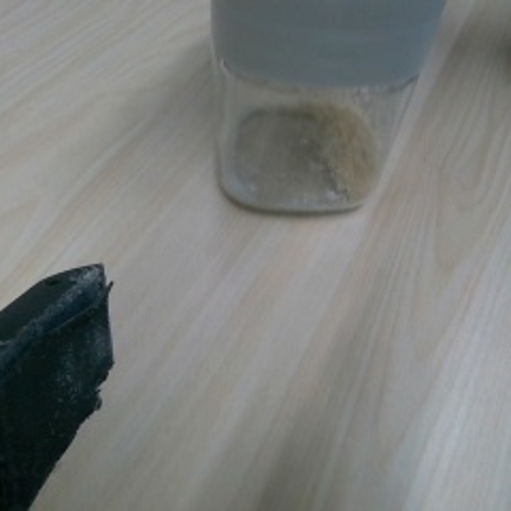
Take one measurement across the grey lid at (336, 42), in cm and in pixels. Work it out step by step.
True size ≈ 6.8 cm
Endpoints: (213, 42), (429, 42)
Size in the image = 429 − 213 = 216 px
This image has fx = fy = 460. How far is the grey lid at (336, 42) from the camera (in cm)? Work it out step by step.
Distance = focal length × true size / size in the image = 460 × 6.8 / 216 = 14.5 cm
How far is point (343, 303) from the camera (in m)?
0.180
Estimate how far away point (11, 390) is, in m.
0.060
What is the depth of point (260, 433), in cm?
15.0
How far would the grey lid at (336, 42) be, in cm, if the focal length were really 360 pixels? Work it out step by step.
Distance = focal length × true size / size in the image = 360 × 6.8 / 216 = 11.3 cm
